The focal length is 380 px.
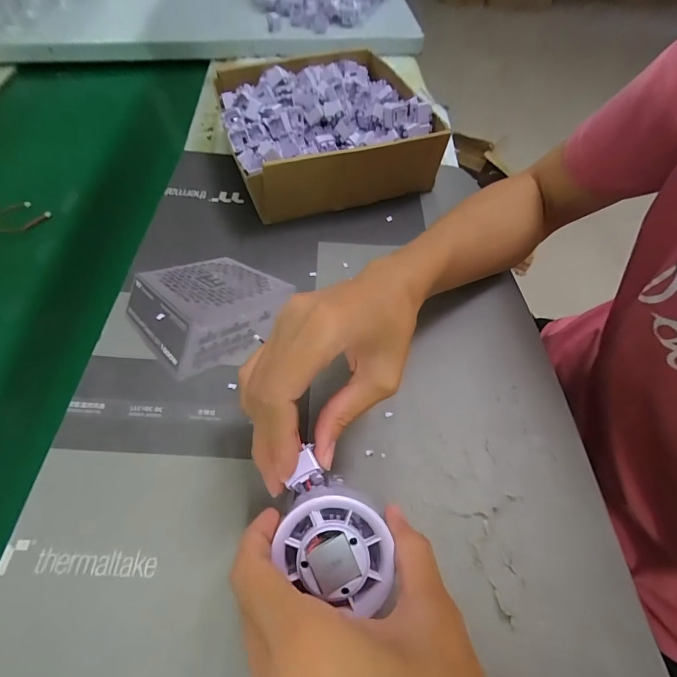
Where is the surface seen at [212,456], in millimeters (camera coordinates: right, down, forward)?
(-86, 79, 255)

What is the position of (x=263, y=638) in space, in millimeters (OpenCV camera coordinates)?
(-26, 104, 135)

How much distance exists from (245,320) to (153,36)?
3.397ft

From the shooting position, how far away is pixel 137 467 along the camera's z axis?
0.806 ft

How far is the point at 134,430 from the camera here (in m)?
0.26

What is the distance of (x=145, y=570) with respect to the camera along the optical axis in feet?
0.71

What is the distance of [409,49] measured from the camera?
2.023 ft

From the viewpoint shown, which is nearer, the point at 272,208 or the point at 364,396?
the point at 364,396

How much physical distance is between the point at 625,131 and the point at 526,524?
11.14 inches

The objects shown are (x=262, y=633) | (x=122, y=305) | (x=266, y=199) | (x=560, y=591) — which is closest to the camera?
(x=262, y=633)

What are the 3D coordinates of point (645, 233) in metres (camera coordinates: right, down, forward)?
(0.236, -0.082, 0.298)

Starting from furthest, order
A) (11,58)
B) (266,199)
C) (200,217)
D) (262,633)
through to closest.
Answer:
1. (11,58)
2. (200,217)
3. (266,199)
4. (262,633)

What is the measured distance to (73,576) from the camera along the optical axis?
212 millimetres

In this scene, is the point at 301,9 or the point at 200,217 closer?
the point at 200,217

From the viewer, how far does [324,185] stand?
0.36 m

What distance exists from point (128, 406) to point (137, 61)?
590mm

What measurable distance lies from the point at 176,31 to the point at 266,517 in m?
1.17

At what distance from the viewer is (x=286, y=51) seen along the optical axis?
0.59 m

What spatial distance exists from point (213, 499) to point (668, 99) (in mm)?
393

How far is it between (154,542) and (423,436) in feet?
0.60

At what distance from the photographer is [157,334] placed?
299 millimetres

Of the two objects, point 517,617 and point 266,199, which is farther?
point 266,199

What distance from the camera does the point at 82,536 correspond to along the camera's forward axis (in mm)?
222
